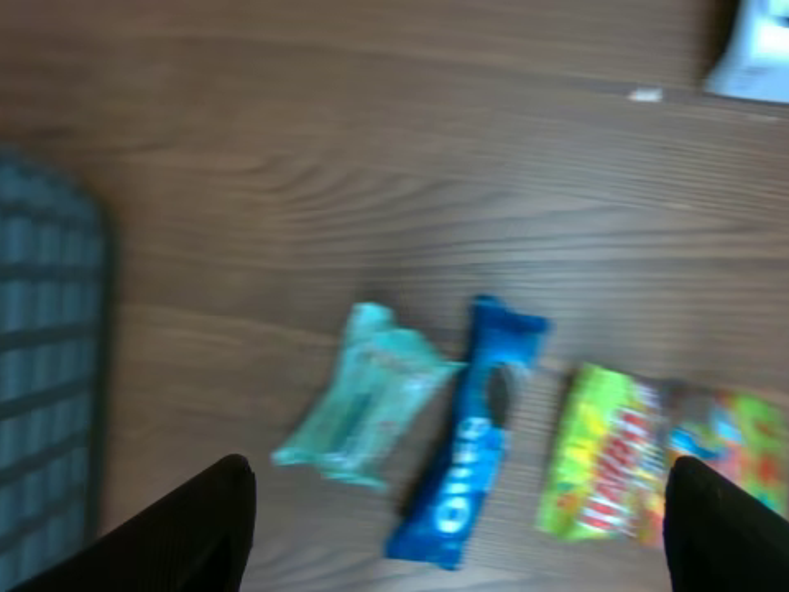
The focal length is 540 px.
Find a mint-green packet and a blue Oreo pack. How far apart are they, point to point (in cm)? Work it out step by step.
Mint-green packet: pixel (392, 370), depth ≈ 36.5 cm
Blue Oreo pack: pixel (428, 541), depth ≈ 36.7 cm
Gap across the image ≈ 12.1 cm
Depth gap = 36.7 − 36.5 = 0.2 cm
Straight-line distance = √(gap across the image² + depth gap²) = √(12.1² + 0.2²) = 12.1 cm
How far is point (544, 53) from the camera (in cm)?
39.5
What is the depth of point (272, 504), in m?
0.40
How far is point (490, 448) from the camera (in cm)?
36.1
